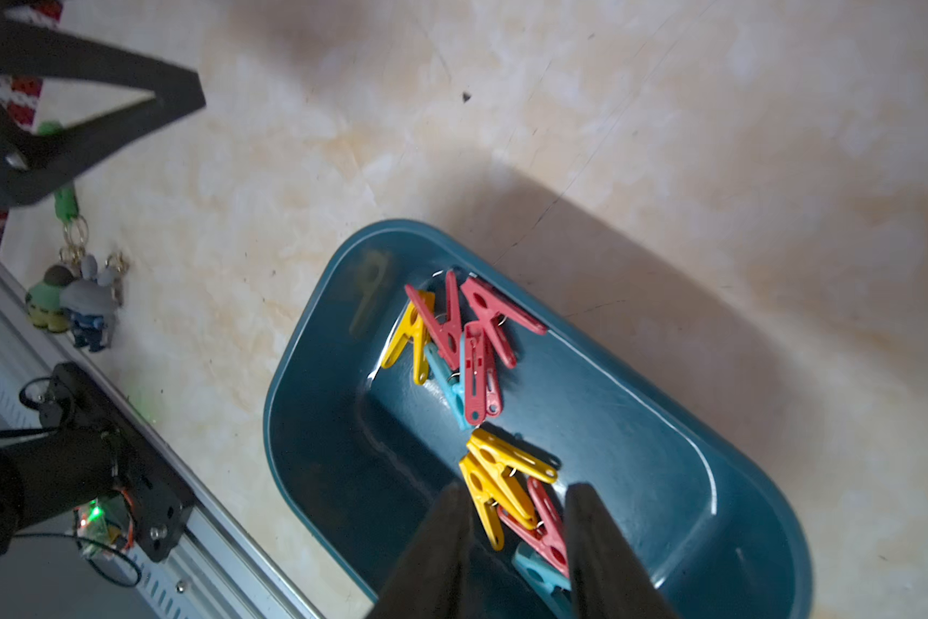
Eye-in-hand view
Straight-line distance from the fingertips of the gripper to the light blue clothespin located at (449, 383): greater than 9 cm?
yes
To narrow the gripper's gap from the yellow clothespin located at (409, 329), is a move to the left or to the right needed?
left
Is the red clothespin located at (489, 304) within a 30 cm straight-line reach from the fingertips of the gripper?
yes
